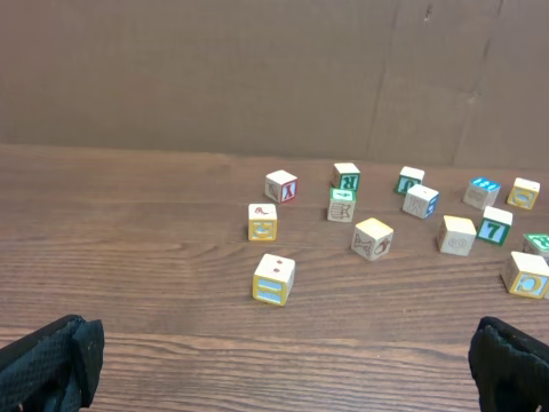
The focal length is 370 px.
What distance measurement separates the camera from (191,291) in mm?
340

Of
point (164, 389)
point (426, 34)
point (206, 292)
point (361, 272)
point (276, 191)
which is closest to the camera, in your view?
point (164, 389)

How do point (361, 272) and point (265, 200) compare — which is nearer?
point (361, 272)

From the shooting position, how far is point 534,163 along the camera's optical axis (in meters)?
0.63

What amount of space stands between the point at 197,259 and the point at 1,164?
1.266 ft

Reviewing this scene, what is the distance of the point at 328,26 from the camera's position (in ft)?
1.73

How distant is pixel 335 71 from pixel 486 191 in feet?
0.89

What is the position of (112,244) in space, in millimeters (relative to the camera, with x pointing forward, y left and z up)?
(392, 172, -41)

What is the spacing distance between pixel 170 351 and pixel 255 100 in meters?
0.41

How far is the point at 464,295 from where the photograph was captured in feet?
1.16

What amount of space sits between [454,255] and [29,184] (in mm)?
542

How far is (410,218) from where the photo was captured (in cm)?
47.2

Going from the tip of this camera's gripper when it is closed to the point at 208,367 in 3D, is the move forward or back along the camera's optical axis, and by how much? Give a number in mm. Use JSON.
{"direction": "forward", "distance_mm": 178}

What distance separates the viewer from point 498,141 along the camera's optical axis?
611mm

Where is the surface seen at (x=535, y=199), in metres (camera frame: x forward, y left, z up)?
(0.533, -0.376, 0.009)

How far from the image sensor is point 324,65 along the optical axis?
1.822 feet

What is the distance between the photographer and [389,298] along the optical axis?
0.35 m

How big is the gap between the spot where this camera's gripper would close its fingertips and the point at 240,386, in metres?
0.19

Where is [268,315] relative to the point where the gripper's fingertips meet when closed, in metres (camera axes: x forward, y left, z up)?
(0.225, 0.004, -0.060)

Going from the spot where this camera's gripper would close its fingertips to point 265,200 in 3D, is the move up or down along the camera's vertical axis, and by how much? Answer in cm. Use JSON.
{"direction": "up", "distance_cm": 4.1}

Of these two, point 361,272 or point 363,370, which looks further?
point 361,272

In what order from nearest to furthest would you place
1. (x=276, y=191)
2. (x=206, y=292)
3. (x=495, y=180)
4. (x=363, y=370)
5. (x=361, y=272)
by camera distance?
(x=363, y=370) < (x=206, y=292) < (x=361, y=272) < (x=276, y=191) < (x=495, y=180)

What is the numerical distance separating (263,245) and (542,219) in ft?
1.23

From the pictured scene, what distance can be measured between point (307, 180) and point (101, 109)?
0.36 m

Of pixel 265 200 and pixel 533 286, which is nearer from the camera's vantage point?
pixel 533 286

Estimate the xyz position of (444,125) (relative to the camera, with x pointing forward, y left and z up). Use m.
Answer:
(0.598, -0.273, 0.130)

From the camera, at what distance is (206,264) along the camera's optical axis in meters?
0.37
